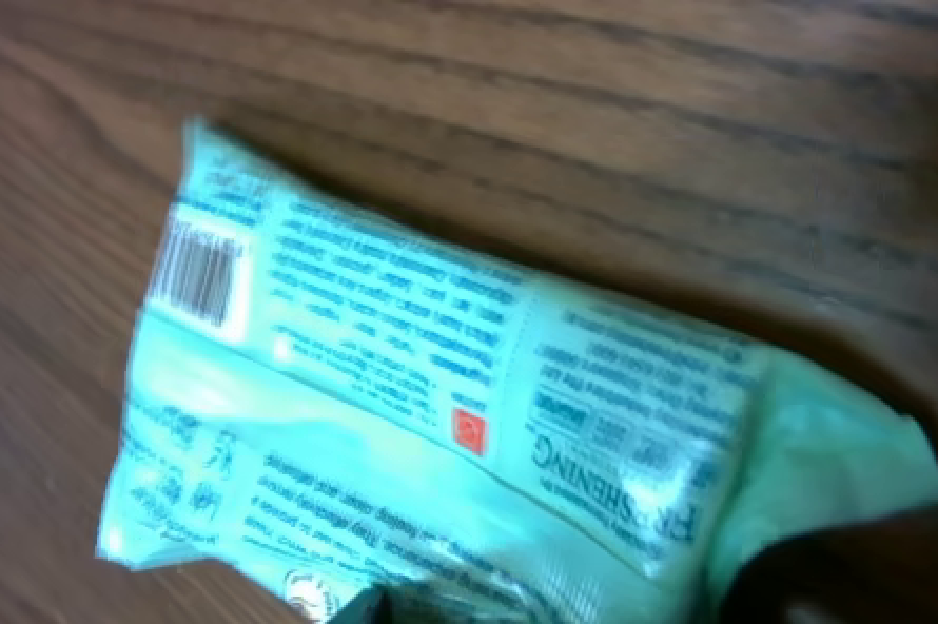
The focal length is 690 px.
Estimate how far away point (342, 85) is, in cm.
10.9
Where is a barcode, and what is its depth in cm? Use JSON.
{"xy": [199, 251], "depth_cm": 10.9}
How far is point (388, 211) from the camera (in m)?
0.11
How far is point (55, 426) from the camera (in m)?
0.19
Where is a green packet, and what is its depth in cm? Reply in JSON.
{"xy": [435, 424], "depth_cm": 8.8}
